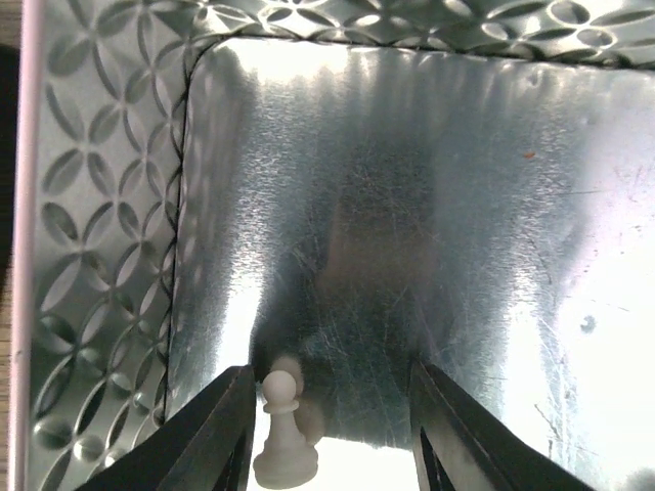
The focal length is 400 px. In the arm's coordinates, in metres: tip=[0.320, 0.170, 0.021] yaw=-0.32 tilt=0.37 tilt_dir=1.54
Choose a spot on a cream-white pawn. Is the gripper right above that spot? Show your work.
Cream-white pawn: pixel (288, 462)
Where the gripper would land: (334, 381)
Error right in the picture ≈ -0.009 m
Error up in the picture ≈ -0.014 m
Picture right, in the arm's axes = (cos(yaw), sin(yaw)) = (cos(-0.32), sin(-0.32)) = (0.949, -0.315)
Picture up, in the arm's axes = (-sin(yaw), cos(yaw)) = (0.315, 0.949)
Move = error right × picture right + error up × picture up = -0.009 × (0.949, -0.315) + (-0.014) × (0.315, 0.949) = (-0.013, -0.010) m
Goal = tip + move = (0.320, 0.170) + (-0.013, -0.010) = (0.307, 0.160) m
Distance to move = √((-0.013)² + (-0.010)²) = 0.016 m
Lined up (within 0.02 m)? 0.016 < 0.02, so yes
